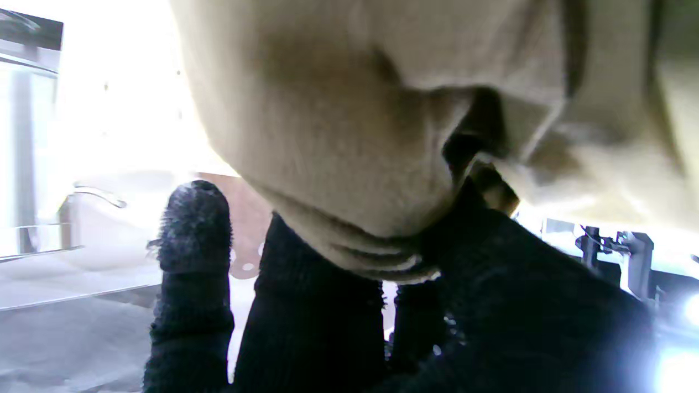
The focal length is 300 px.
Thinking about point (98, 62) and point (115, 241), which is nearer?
point (98, 62)

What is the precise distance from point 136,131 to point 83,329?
30.7 centimetres

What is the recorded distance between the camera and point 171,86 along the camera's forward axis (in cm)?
23.2

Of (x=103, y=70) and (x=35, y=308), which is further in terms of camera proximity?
(x=35, y=308)

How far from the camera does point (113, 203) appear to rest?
1.288ft

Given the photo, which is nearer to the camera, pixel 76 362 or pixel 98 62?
pixel 98 62

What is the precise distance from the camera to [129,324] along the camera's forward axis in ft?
1.293

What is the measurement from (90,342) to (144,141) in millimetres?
316

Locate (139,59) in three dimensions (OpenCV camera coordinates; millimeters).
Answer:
(-163, -106, 228)

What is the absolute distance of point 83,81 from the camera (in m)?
0.226

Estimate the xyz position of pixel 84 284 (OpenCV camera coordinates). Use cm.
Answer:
(-33.6, 11.2, 36.7)

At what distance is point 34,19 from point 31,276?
297 millimetres

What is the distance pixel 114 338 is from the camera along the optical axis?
382 millimetres

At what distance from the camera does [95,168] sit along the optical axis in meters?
0.221

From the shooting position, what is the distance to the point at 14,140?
333 mm

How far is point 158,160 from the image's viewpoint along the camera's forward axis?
23.2 cm

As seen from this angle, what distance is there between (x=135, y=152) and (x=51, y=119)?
0.250 metres

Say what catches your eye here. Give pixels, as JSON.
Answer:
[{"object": "bunched cloth", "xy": [348, 135]}]
